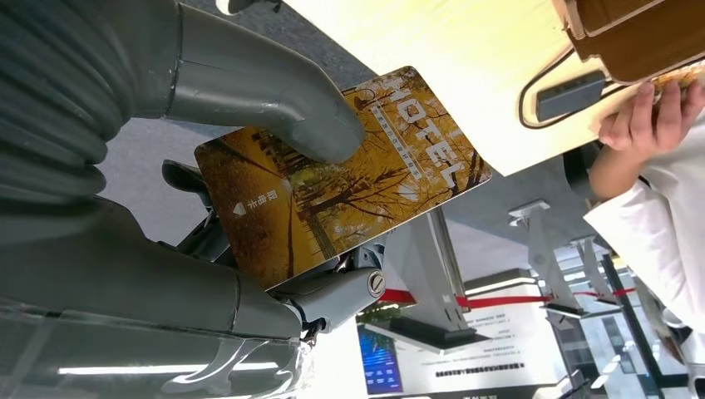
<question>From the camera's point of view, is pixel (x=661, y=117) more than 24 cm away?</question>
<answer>yes</answer>
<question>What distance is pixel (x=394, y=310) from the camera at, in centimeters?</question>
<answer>About 152.0 cm from the camera.</answer>
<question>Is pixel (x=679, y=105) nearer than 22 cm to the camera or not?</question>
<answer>no</answer>
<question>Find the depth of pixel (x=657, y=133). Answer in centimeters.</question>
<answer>It's 46.8 cm away.</answer>
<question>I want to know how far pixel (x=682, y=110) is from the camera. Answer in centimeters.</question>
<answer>43.4 cm from the camera.</answer>
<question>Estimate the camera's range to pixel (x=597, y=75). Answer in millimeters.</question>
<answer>That's 407 mm.</answer>
